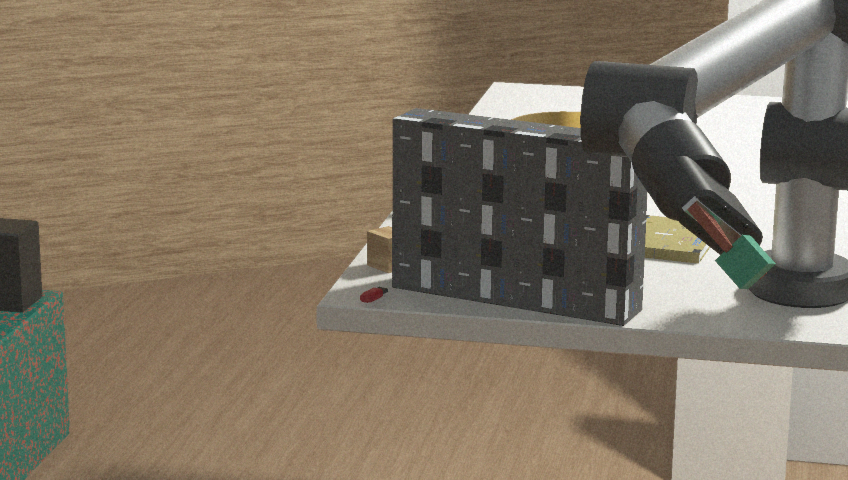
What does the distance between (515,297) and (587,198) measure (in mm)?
148

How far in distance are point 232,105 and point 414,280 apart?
9.160ft

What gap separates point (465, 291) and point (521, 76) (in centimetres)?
308.7

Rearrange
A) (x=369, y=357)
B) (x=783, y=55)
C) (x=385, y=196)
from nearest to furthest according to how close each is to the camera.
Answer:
(x=783, y=55) < (x=369, y=357) < (x=385, y=196)

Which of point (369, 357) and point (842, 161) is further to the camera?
point (369, 357)

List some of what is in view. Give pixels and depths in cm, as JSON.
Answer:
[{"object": "cube", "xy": [745, 262], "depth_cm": 167.7}]

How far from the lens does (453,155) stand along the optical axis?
2108mm

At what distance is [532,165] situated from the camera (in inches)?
81.47

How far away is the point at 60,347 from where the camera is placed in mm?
3895

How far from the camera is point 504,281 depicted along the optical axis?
2122 mm

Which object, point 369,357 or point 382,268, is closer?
point 382,268

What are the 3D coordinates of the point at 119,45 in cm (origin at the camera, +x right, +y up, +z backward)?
(-74.8, 47.8, -474.1)

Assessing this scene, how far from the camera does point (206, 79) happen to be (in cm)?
485.1

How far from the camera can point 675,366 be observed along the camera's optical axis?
4.386 metres

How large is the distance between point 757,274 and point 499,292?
495mm

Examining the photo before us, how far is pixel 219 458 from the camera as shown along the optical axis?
387.2 centimetres

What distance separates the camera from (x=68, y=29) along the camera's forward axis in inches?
184.33

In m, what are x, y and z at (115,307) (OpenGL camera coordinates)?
(-0.758, -0.166, -4.740)
